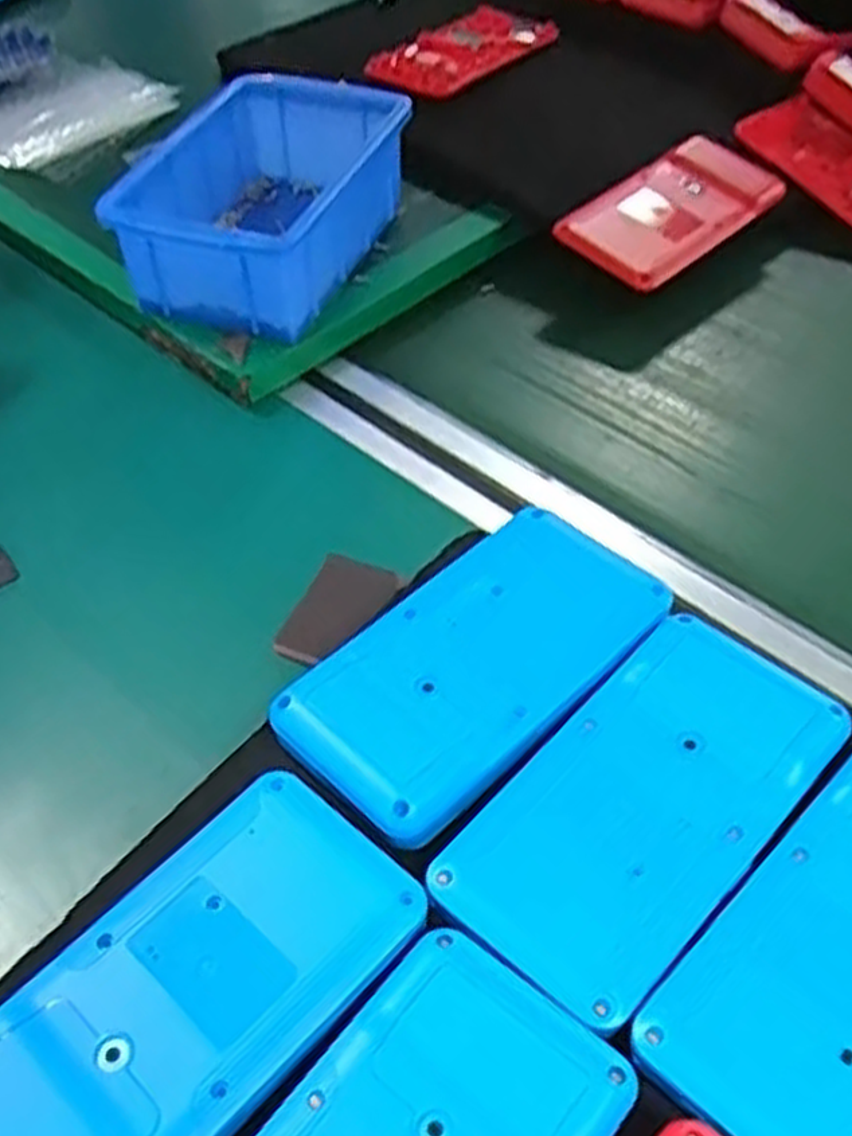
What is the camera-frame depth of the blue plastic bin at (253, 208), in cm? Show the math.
Edge pixels: (94, 208), (398, 208)
Actual span parallel to the image plane: about 14.6 cm
Apparent span = 398 - 94 = 304 px
Focal length: about 1020 px
Depth = focal length * actual span / apparent span = 1020 * 14.6 / 304 = 49.0 cm
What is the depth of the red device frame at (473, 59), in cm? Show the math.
Edge pixels: (364, 75), (558, 31)
Actual span parallel to the image plane: about 12.0 cm
Apparent span = sqrt((558 - 364)^2 + (75 - 31)^2) = 199 px
Depth = focal length * actual span / apparent span = 1020 * 12.0 / 199 = 61.5 cm
